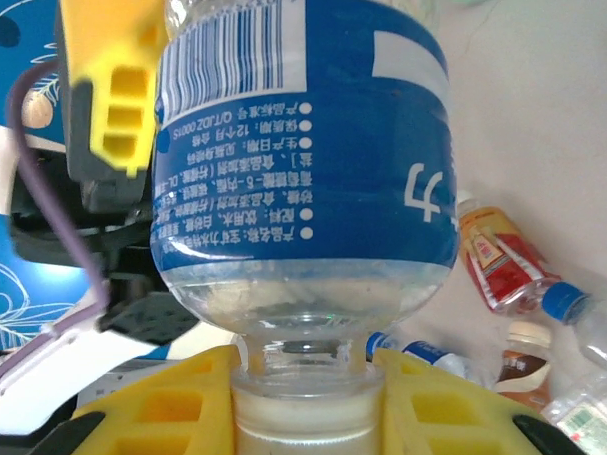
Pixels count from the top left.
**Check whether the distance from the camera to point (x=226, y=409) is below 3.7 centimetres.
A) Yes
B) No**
B)

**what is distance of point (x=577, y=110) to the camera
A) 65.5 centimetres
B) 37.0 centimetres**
B)

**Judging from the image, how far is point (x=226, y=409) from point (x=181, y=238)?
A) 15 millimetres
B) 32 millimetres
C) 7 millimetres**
B)

